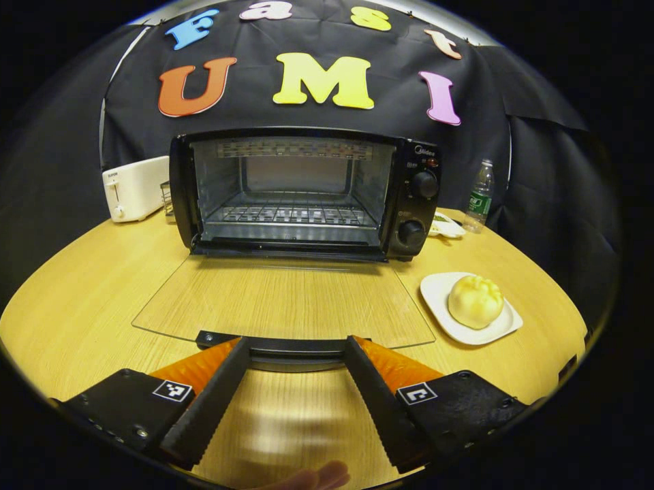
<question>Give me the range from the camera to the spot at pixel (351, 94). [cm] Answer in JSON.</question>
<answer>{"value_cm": 52.0}</answer>
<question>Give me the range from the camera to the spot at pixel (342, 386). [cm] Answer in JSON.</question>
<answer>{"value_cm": 12.9}</answer>
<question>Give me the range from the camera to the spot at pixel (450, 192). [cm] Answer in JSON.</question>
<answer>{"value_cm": 72.0}</answer>
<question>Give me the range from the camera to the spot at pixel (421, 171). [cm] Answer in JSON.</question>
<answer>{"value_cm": 21.3}</answer>
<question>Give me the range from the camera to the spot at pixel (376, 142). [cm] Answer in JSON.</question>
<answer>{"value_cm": 20.0}</answer>
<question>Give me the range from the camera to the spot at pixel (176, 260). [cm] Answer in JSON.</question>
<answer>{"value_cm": 25.1}</answer>
